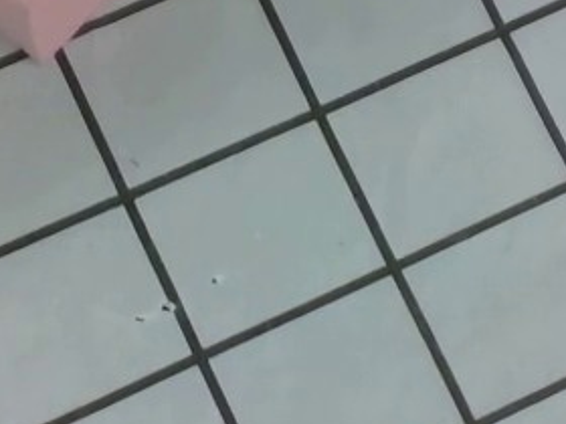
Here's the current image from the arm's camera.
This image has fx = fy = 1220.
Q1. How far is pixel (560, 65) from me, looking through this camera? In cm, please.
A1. ~28.7 centimetres

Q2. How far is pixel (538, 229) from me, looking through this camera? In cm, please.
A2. ~27.9 centimetres

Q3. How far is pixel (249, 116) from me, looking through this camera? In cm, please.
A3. ~27.9 centimetres

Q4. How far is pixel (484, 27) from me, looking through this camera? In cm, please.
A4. ~28.7 centimetres

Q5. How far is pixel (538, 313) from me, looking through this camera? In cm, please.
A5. ~27.6 centimetres

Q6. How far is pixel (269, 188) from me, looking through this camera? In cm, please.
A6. ~27.6 centimetres

